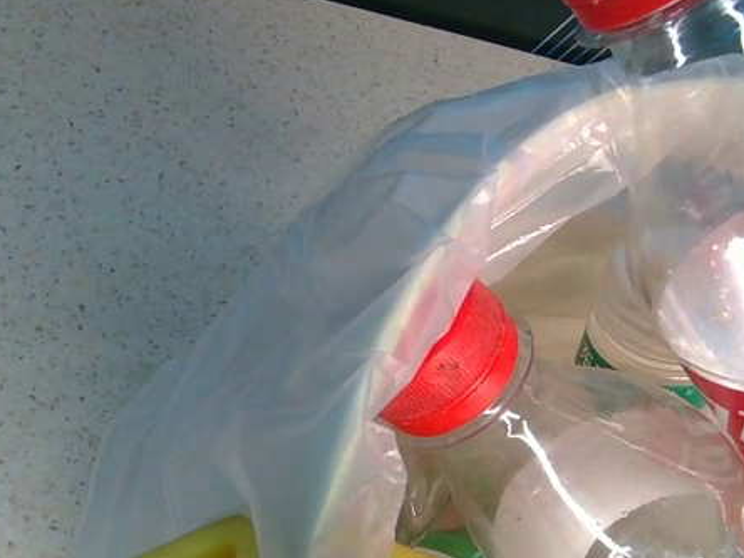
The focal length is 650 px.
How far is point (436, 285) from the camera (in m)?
0.09
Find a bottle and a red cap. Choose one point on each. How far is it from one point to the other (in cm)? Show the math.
Bottle: pixel (614, 510), depth ~ 11.4 cm
Red cap: pixel (468, 367), depth ~ 10.6 cm
Gap across the image ~ 3.8 cm
Depth gap = 11.4 - 10.6 = 0.8 cm
Total distance = sqrt(gap across the image**2 + depth gap**2) = sqrt(3.8**2 + 0.8**2) = 3.9 cm
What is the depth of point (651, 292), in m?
0.12
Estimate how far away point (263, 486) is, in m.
0.08
